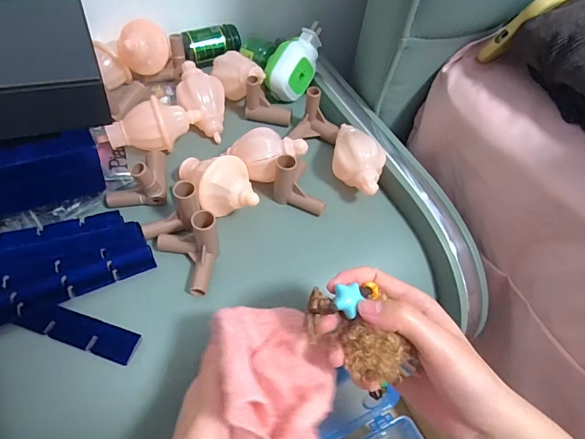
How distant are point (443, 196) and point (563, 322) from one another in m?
0.148

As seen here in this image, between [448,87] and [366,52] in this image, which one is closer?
[448,87]

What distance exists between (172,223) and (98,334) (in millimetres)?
107

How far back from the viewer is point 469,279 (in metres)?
0.385

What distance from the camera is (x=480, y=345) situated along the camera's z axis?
440 mm

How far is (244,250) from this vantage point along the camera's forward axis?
0.381 meters

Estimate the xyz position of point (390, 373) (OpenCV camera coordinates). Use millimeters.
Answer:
(57, 89, 240)

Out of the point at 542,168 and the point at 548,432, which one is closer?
the point at 548,432

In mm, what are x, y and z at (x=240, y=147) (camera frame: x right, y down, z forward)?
(-49, -68, 392)

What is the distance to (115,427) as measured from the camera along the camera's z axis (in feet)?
0.981

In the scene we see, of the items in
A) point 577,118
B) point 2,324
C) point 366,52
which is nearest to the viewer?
point 2,324

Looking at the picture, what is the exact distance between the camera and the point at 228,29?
1.672ft

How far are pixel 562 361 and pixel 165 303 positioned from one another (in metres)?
0.345

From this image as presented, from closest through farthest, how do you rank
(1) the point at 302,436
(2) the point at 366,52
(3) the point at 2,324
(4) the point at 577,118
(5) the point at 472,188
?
(1) the point at 302,436 < (3) the point at 2,324 < (4) the point at 577,118 < (5) the point at 472,188 < (2) the point at 366,52

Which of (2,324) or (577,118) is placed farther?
(577,118)

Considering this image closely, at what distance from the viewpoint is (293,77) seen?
458mm

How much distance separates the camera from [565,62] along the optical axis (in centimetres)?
33.6

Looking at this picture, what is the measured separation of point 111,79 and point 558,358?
0.532 m

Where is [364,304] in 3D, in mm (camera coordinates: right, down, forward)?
(42, 49, 241)

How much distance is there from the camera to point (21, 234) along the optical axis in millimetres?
327

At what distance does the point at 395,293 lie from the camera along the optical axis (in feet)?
0.880

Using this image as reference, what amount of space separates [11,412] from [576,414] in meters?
0.459

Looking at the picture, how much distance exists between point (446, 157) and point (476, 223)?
7.4 centimetres
